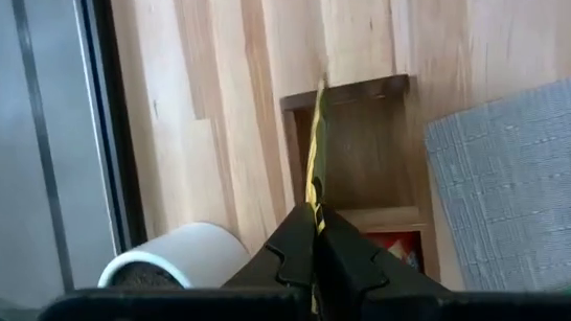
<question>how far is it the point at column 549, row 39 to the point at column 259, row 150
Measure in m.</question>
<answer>The distance from the point at column 549, row 39 to the point at column 259, row 150 is 0.197 m.</answer>
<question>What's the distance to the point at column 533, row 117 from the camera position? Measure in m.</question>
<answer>Measured from the camera, the point at column 533, row 117 is 0.201 m away.</answer>
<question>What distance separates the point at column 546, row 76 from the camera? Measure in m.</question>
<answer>Measured from the camera, the point at column 546, row 76 is 0.196 m away.</answer>
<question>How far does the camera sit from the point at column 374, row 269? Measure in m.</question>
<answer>From the lens, the point at column 374, row 269 is about 0.065 m away.</answer>
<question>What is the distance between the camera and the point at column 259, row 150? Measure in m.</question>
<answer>The camera depth at the point at column 259, row 150 is 0.265 m.</answer>
